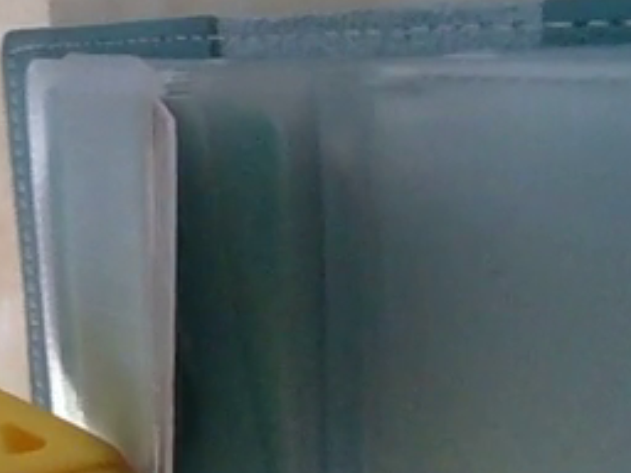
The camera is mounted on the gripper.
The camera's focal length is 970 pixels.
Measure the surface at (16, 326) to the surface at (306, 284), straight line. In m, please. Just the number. 0.086
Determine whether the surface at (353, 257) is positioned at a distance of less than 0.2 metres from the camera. yes
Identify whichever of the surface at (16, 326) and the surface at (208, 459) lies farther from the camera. surface at (16, 326)
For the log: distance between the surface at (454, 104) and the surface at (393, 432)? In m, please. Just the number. 0.036
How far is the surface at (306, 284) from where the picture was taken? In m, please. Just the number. 0.112
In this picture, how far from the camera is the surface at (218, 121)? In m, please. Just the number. 0.117
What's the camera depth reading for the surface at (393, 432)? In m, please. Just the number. 0.108
